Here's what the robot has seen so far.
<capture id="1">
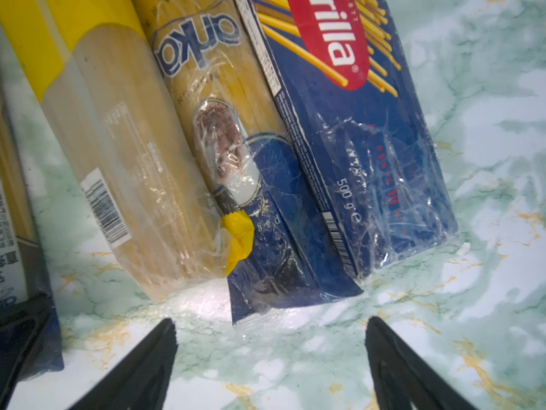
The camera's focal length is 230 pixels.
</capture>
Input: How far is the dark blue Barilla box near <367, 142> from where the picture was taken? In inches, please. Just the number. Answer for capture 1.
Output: 4.4
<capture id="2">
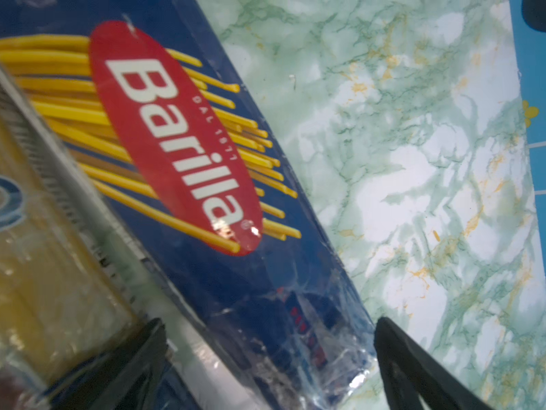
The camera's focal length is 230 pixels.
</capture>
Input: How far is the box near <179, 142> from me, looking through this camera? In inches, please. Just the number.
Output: 3.0
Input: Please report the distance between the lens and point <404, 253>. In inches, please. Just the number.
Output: 7.0
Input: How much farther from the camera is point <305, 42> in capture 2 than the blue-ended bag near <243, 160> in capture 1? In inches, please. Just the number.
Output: 0.8
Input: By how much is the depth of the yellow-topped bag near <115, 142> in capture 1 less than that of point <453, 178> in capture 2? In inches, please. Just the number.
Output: 3.8
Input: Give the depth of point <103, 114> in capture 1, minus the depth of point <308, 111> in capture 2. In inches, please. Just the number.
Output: -1.6
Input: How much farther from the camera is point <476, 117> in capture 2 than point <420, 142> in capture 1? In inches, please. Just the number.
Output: 3.7
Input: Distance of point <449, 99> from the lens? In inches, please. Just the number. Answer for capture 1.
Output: 6.1
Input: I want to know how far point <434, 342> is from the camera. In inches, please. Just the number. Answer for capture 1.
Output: 6.8
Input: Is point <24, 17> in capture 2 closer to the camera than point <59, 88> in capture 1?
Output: yes
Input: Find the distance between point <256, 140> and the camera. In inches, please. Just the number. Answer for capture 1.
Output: 4.8
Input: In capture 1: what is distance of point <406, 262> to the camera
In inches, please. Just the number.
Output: 6.5
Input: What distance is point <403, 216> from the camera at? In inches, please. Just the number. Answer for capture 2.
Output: 7.0
